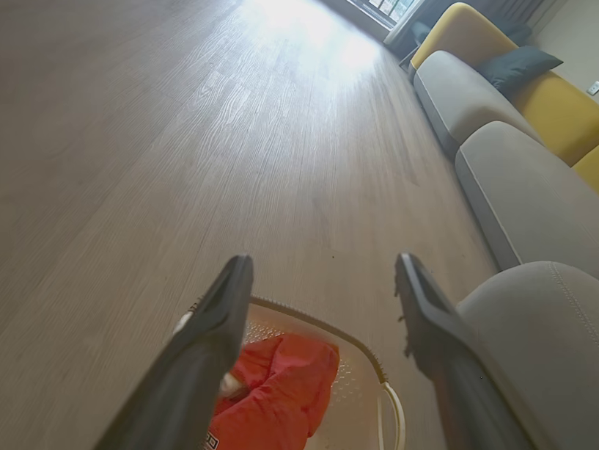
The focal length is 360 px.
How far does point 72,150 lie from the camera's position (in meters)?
0.738

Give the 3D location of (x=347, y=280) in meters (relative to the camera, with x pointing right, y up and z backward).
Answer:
(0.114, -0.132, -0.858)

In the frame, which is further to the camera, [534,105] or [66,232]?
[534,105]

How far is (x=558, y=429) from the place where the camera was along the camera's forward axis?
491 millimetres

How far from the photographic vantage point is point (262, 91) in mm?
1341

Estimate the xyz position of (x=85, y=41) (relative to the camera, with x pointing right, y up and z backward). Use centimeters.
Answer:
(-58.1, 50.0, -100.7)

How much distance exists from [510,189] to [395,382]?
1.013 m

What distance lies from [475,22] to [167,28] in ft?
7.725

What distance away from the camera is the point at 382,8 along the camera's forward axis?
11.907 ft

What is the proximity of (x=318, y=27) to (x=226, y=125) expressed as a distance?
1.858 meters

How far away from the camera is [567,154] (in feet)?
5.948

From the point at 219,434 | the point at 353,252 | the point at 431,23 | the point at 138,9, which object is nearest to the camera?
the point at 219,434

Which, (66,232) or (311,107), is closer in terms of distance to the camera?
(66,232)

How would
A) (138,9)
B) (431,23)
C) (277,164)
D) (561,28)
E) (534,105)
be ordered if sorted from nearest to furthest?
1. (277,164)
2. (138,9)
3. (534,105)
4. (561,28)
5. (431,23)

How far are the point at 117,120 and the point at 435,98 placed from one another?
196.5cm

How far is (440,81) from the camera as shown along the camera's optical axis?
227.9 cm

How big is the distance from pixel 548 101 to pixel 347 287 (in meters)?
2.133

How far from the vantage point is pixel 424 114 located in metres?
2.333

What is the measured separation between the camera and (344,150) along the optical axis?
4.377 ft

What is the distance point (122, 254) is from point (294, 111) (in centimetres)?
91.0

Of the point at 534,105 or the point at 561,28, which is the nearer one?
the point at 534,105

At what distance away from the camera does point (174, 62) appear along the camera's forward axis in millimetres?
1172

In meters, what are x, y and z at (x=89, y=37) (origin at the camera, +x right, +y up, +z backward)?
(-0.586, 0.525, -1.032)
